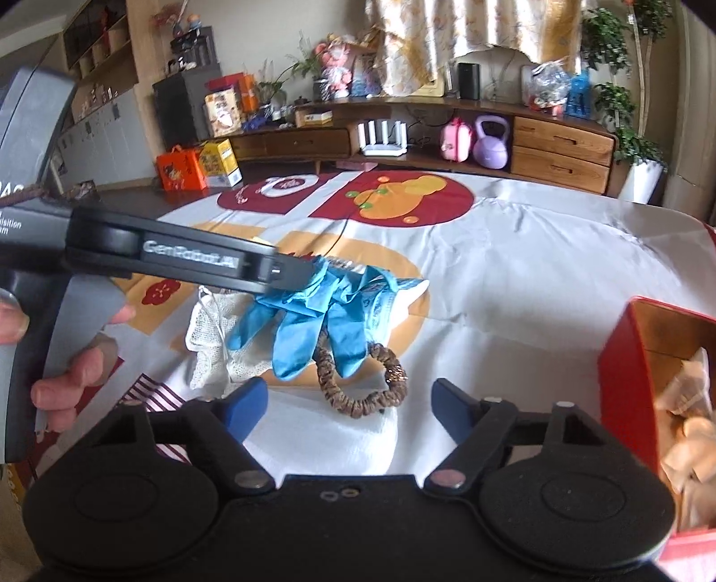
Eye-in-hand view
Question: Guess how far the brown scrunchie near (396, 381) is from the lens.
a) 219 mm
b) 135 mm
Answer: a

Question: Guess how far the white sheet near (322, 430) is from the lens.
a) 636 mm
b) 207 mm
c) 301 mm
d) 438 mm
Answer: b

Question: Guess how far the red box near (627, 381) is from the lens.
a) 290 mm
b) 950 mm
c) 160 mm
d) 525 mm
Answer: c

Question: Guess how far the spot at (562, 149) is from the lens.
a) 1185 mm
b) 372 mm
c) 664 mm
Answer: a

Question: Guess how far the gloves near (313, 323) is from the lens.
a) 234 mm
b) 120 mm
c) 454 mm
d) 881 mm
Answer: a

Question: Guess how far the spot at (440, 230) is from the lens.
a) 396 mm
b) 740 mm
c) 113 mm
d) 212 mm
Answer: a

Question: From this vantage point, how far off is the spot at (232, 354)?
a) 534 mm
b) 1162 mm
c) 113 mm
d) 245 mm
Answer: d

